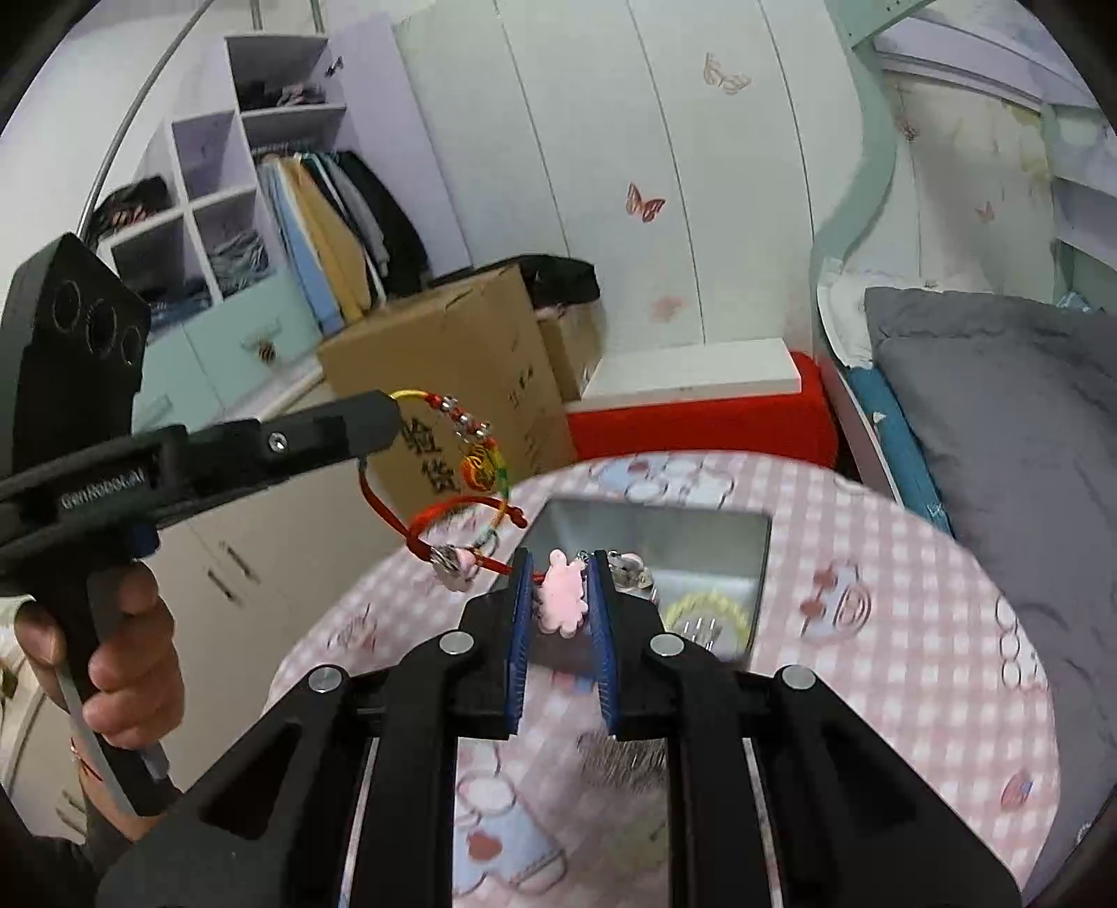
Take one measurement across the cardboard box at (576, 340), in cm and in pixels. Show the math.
True span: about 24.3 cm
Opposite edges: (567, 305), (587, 384)
Apparent span = sqrt((587 - 567)^2 + (384 - 305)^2) = 81 px
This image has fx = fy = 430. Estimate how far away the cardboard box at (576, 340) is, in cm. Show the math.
Distance = focal length * true span / apparent span = 430 * 24.3 / 81 = 129.0 cm
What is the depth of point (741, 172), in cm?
97.3
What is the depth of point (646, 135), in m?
0.99
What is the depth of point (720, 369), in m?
1.16
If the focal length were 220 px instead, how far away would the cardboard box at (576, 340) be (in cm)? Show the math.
Distance = focal length * true span / apparent span = 220 * 24.3 / 81 = 66.0 cm
